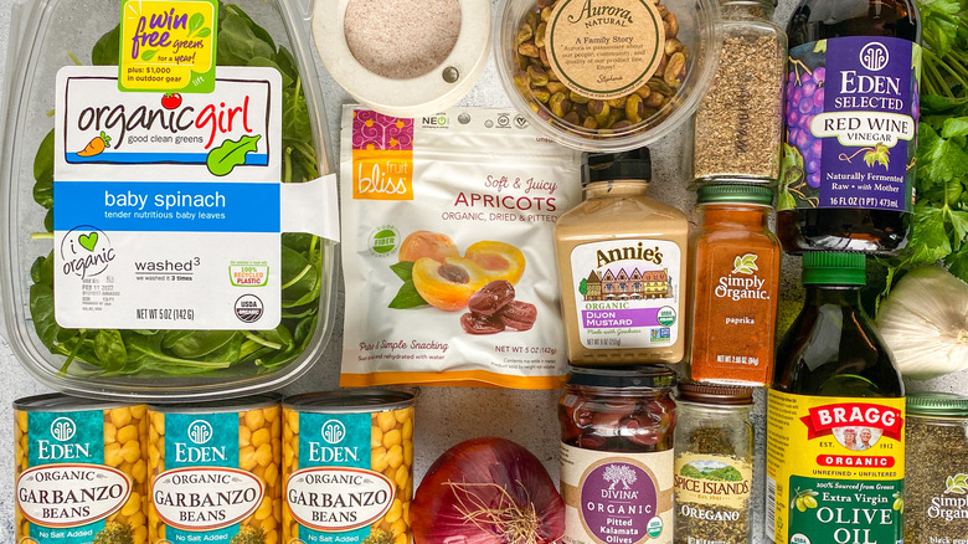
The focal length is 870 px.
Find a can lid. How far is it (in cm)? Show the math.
Location: (220, 405)
Endpoints: (149, 409), (281, 399)
Span in pixels = √((281 − 149)² + (409 − 399)²) = 132 px
Real span ≈ 7.2 cm
Distance from the camera = focal length × real span ÷ span in pixels = 870 × 7.2 ÷ 132 = 47.5 cm
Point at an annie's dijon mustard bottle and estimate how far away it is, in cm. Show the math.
Location: (622, 267)
Endpoints: (614, 153), (627, 362)
Span in pixels = √((627 − 614)² + (362 − 153)²) = 209 px
Real span ≈ 12.2 cm
Distance from the camera = focal length × real span ÷ span in pixels = 870 × 12.2 ÷ 209 = 50.8 cm
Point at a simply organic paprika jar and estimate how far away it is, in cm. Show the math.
Location: (734, 285)
Endpoints: (731, 381), (736, 185)
Span in pixels = √((736 − 731)² + (381 − 185)²) = 196 px
Real span ≈ 11.2 cm
Distance from the camera = focal length × real span ÷ span in pixels = 870 × 11.2 ÷ 196 = 49.7 cm
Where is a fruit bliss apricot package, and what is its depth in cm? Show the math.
Location: (452, 250)
Endpoints: (447, 111), (459, 384)
Span in pixels = √((459 − 447)² + (384 − 111)²) = 273 px
Real span ≈ 16.9 cm
Distance from the camera = focal length × real span ÷ span in pixels = 870 × 16.9 ÷ 273 = 53.9 cm
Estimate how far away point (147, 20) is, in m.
0.490
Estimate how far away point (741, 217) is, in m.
0.501
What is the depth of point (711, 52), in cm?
49.0
